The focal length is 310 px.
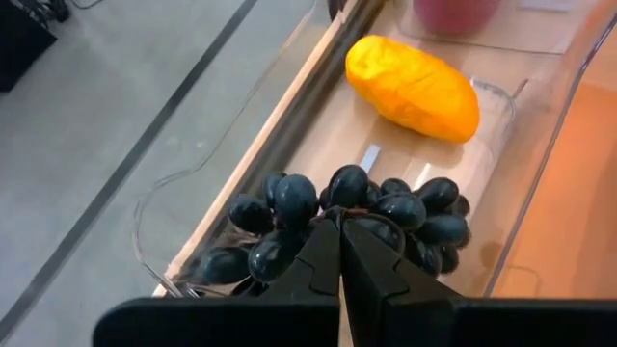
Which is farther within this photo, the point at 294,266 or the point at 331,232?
the point at 331,232

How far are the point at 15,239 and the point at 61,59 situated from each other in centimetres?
113.5

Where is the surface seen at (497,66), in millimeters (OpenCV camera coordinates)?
(158, -94, 262)

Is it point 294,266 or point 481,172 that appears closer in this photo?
point 294,266

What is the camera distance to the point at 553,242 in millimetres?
206

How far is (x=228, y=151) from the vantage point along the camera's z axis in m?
0.272

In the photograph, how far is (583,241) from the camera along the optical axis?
20.3 cm

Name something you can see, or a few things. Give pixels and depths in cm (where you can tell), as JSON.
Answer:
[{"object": "yellow-orange fruit", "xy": [413, 87], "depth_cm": 21.8}, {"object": "clear tray", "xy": [241, 145]}]

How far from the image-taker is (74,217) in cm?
142.8

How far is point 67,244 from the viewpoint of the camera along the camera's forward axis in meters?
1.377

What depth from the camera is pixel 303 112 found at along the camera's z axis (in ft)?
0.907

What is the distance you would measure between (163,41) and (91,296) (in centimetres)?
134.8

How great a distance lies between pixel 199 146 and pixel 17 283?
999 millimetres

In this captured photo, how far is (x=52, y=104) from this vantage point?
177.9 centimetres

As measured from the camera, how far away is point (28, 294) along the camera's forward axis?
52.34 inches

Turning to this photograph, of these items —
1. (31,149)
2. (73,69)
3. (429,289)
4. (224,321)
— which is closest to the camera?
(224,321)

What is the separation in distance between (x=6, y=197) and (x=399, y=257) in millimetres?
2192

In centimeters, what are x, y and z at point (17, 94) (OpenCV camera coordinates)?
(-178.6, -49.7, 188.1)
